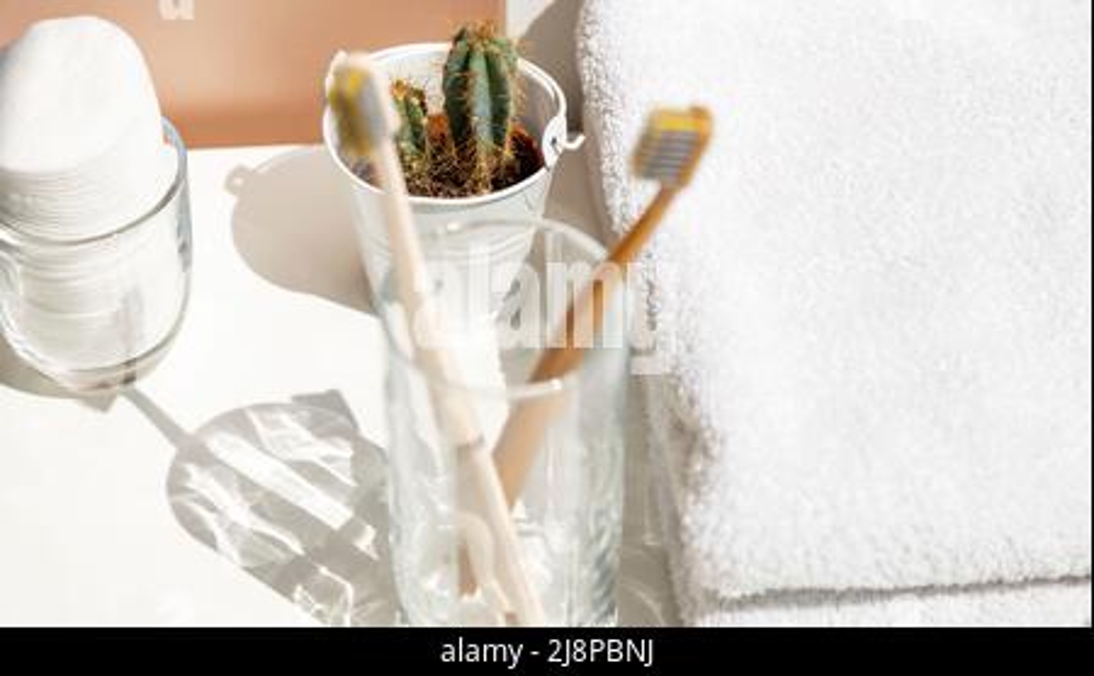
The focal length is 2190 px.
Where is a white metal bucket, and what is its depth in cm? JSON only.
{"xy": [467, 207], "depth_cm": 69.3}
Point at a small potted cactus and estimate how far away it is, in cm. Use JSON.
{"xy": [463, 137], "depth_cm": 71.2}
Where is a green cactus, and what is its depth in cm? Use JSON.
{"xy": [482, 103], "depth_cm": 69.5}
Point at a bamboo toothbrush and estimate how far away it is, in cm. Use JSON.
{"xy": [416, 288], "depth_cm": 58.9}
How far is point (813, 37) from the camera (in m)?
0.691
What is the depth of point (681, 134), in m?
0.565
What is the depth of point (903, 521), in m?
0.595
